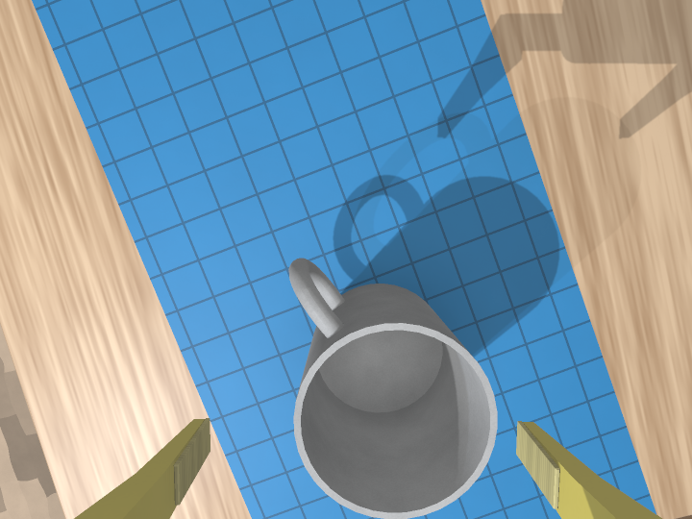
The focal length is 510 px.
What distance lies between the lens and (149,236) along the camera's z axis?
1.058 ft

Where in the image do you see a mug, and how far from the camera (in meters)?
(387, 401), 0.328 meters

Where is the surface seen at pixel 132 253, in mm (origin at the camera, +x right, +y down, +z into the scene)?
(-135, -4, 324)

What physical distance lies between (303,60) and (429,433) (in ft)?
0.757

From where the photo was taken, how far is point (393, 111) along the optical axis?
0.314m

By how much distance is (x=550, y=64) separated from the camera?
312 millimetres

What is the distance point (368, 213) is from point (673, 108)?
0.198m

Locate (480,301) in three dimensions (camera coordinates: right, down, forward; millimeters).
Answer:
(85, 27, 326)

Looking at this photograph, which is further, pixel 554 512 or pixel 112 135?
pixel 554 512

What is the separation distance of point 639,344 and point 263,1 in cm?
31.9

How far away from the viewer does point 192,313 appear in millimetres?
327

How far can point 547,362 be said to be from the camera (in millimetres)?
330

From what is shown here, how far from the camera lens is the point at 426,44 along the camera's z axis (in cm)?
31.1

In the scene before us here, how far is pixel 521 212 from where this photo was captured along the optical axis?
320 mm

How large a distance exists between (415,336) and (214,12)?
23.4 cm

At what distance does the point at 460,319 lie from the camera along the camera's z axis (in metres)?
0.327

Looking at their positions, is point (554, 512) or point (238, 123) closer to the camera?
point (238, 123)

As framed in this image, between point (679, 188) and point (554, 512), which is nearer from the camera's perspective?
point (679, 188)
